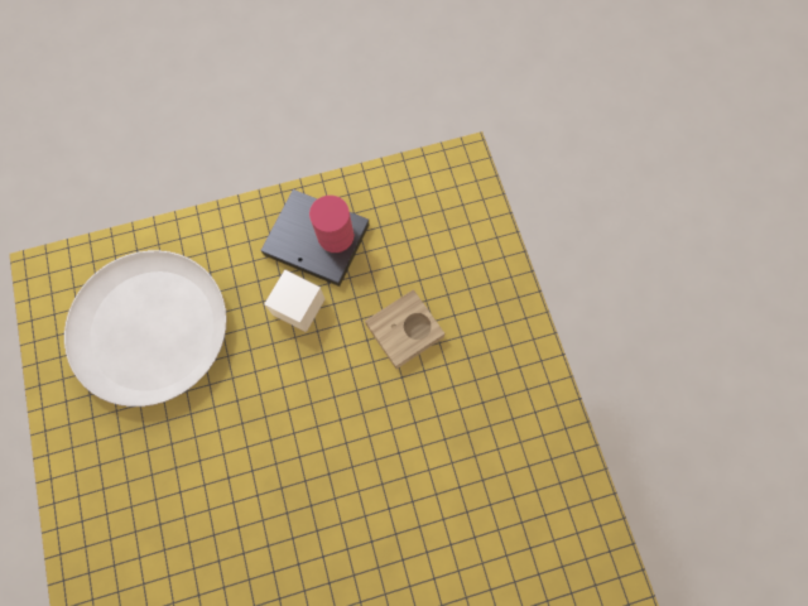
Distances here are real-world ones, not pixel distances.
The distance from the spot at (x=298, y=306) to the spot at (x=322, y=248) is 8.9 centimetres.
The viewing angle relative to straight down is 16 deg.
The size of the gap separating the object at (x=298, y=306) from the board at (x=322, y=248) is 1.8 centimetres.
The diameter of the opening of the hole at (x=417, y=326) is 3.3 centimetres.
